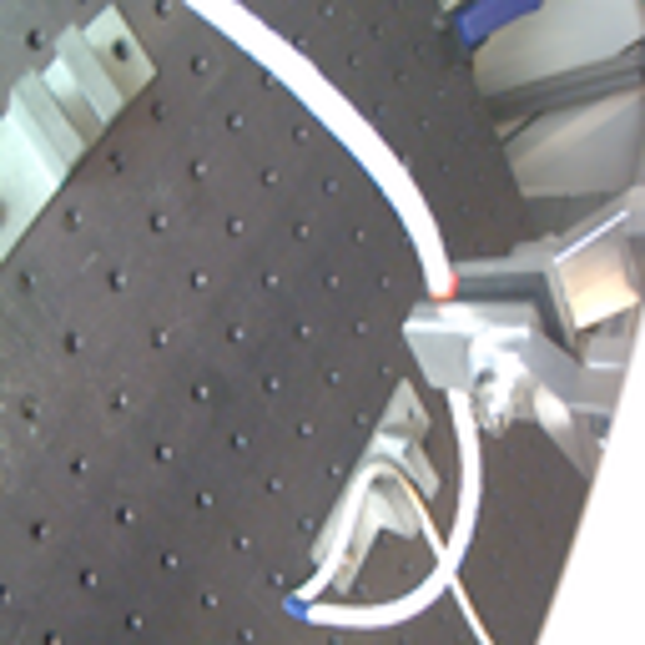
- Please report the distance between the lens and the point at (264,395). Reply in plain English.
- 0.240 m.
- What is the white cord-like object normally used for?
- Carrying power or signals
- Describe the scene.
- A dark board with a grid of small holes fills most of the view, with metal brackets fixed to it. A white cable curves down from the top, passes by a metal gripper on the right and loops near the bottom. It has a red mark near the gripper and a blue mark on the lower loop.
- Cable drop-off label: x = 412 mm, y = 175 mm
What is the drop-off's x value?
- 412 mm
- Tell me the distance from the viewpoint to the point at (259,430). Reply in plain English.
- Roughly 0.239 m from the viewpoint.
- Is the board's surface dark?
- Yes, it's dark.
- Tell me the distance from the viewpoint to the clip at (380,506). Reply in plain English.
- 0.267 m from the camera.
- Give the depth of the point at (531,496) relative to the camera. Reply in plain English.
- Approximately 0.381 m.
